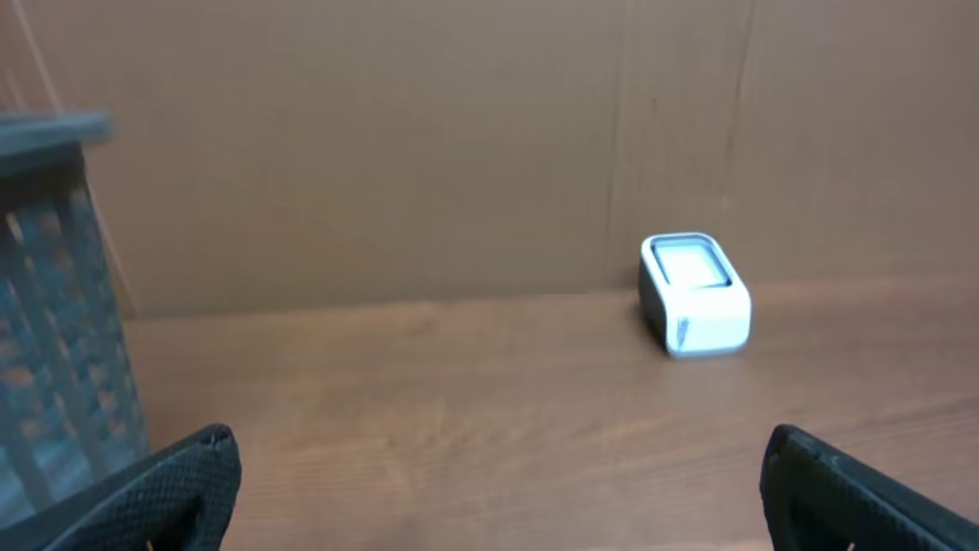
Distance from the jaw tips to the grey basket at (72, 429) along the approach axis? 13.9 centimeters.
Left of the end effector or right of it, where's the grey basket at (72, 429)? Left.
